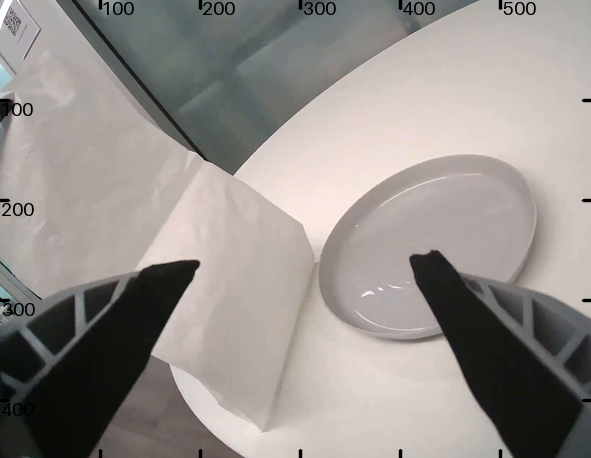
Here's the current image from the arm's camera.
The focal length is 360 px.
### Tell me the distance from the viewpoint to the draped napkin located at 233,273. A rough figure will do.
The depth is 27 cm.

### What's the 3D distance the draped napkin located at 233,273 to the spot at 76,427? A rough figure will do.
About 21 cm apart.

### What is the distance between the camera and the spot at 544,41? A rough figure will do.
It's 39 cm away.

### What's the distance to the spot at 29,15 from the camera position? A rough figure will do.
About 106 cm from the camera.

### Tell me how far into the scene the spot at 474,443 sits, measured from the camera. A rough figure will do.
The camera is 17 cm from the spot at 474,443.

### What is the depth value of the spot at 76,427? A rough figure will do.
Its depth is about 7 cm.

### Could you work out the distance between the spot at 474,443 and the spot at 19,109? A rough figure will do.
That's roughly 35 cm.

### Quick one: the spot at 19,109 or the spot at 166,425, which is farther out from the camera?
The spot at 166,425 is deeper.

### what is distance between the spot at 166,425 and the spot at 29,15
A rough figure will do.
Just about 173 cm.

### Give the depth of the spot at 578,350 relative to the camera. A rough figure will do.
Around 6 cm.

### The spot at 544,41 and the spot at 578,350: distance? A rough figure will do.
I'd say 50 cm.

